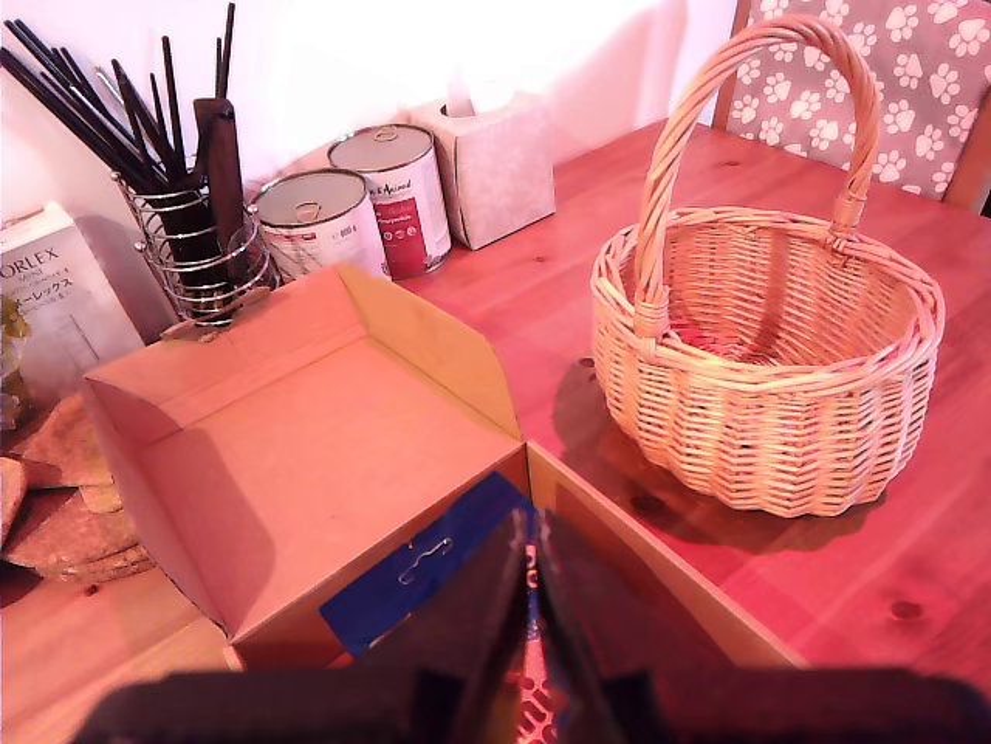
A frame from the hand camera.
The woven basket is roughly 18.6 cm across.
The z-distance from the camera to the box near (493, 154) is 67.5 cm.
